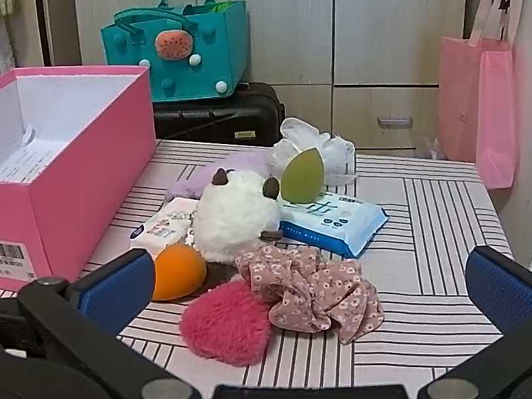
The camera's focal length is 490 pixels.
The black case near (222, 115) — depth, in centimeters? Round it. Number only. 109
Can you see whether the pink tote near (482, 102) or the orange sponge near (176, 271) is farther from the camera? pink tote
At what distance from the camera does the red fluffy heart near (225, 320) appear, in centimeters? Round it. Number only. 30
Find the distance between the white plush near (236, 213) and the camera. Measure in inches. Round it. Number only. 15
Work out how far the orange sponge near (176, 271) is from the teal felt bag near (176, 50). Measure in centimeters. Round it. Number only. 76
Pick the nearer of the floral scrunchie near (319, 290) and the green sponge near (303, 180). floral scrunchie
